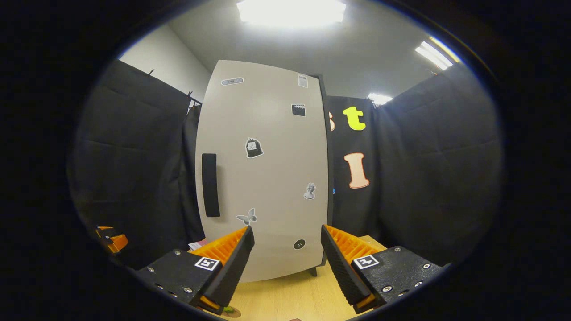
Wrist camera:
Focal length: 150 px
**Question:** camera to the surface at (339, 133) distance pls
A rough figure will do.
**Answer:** 106 centimetres

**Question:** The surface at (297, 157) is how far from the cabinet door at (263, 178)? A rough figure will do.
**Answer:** 11 centimetres

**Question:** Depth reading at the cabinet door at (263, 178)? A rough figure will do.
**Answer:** 32 centimetres

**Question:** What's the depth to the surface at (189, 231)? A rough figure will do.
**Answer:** 71 centimetres

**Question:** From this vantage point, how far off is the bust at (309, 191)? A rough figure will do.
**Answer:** 37 centimetres

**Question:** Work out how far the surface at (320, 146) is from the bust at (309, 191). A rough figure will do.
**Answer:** 14 centimetres

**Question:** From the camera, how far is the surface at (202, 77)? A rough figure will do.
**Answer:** 178 centimetres

